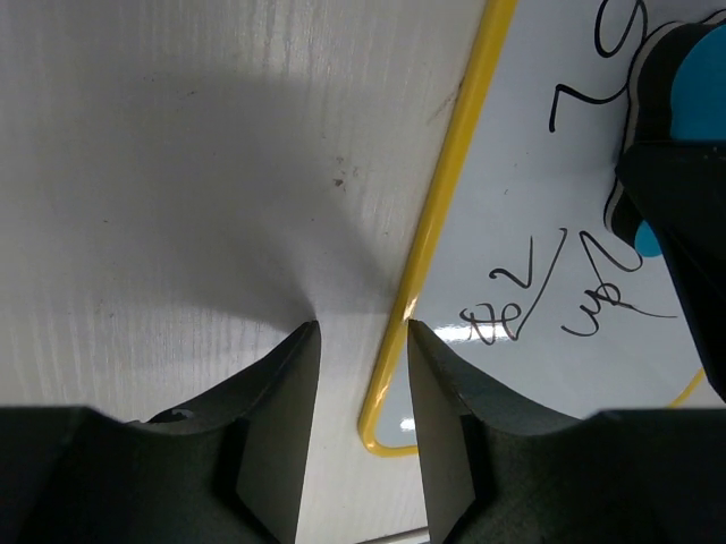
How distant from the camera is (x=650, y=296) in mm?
201

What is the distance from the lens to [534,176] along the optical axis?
0.147 m

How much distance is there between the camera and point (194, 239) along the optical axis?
12.2cm

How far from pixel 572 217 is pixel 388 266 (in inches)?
2.82

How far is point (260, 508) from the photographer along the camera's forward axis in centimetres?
7.2

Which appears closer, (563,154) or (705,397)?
(563,154)

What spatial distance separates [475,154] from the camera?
0.136 m

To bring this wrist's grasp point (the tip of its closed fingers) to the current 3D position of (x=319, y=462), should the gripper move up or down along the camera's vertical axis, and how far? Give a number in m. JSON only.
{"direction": "down", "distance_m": 0.062}

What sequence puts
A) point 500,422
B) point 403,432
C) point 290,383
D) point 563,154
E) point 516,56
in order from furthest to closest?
point 403,432
point 563,154
point 516,56
point 290,383
point 500,422

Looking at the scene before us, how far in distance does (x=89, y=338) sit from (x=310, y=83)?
0.095 m

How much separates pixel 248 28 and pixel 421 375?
0.303 feet

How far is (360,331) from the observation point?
0.520 feet

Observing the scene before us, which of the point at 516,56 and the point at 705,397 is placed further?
the point at 705,397

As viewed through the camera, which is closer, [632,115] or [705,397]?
[632,115]

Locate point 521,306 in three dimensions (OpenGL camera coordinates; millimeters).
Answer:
(63, -11, -178)

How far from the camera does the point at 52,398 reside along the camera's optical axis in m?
0.134

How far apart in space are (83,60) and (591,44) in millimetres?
132

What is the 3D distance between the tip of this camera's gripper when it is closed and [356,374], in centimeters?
2.8

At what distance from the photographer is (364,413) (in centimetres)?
18.2

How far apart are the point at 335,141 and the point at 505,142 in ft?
0.179

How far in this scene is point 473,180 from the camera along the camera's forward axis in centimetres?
14.1

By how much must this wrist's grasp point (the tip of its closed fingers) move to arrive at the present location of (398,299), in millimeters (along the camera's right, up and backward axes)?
(13, 10, -6)

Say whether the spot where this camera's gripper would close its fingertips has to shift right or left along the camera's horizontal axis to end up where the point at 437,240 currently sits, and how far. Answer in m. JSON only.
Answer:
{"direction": "right", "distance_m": 0.026}

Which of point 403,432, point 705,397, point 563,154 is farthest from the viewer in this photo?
point 705,397

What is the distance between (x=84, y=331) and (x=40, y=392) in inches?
1.03

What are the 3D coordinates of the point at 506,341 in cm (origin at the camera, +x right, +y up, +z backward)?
(5.9, -2.6, -18.7)

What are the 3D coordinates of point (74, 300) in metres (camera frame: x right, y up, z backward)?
(-0.080, -0.006, -0.120)
